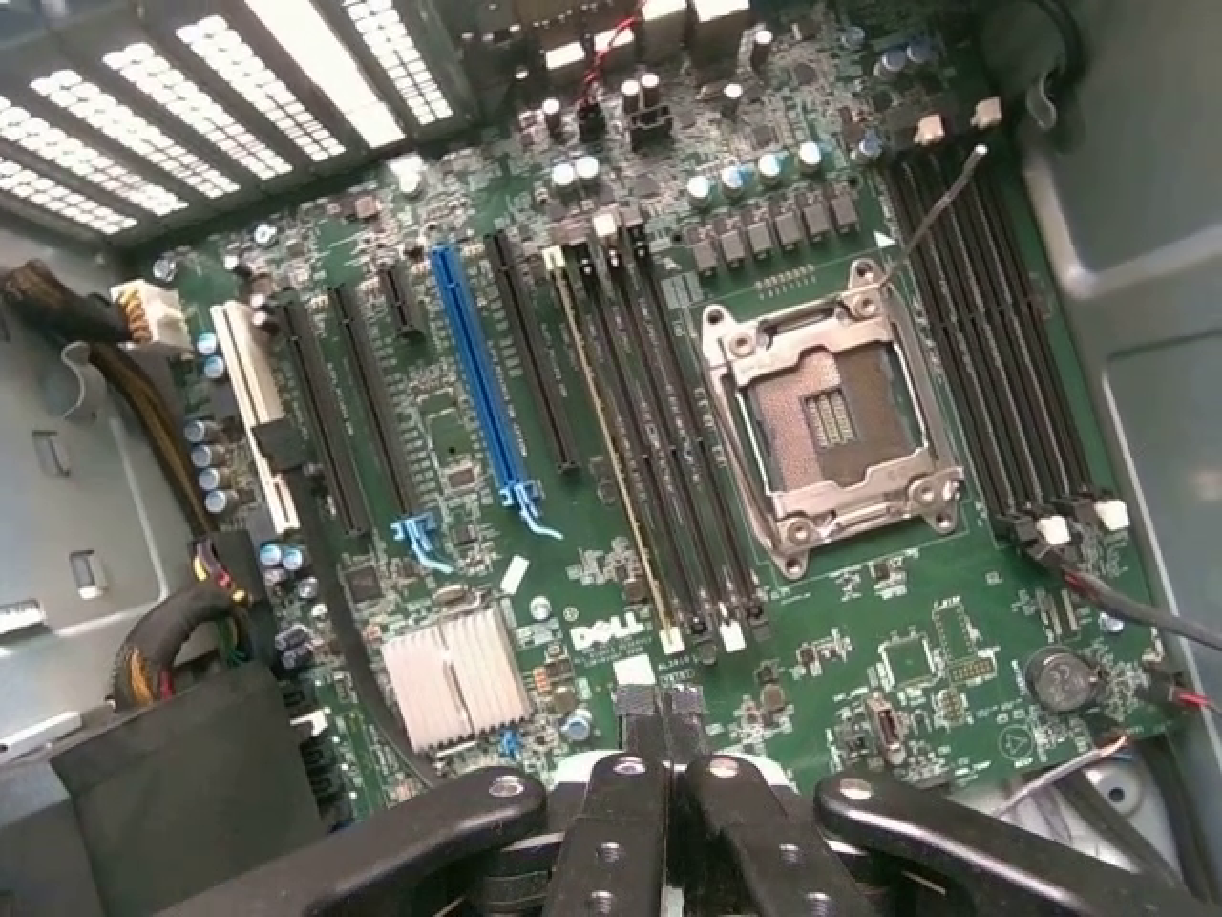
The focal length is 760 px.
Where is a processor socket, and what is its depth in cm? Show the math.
Location: (829, 419)
Endpoints: (797, 309), (865, 530)
Apparent span = √((865 - 797)² + (530 - 309)²) = 231 px
Real span ≈ 8.3 cm
Distance = focal length · real span / apparent span = 760 · 8.3 / 231 = 27.3 cm
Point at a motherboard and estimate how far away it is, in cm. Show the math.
Location: (655, 402)
Endpoints: (261, 568), (1066, 328)
Apparent span = √((1066 - 261)² + (568 - 328)²) = 840 px
Real span ≈ 30.9 cm
Distance = focal length · real span / apparent span = 760 · 30.9 / 840 = 28.0 cm
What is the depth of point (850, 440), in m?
0.271
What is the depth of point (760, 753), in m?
0.276
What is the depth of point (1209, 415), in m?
0.220
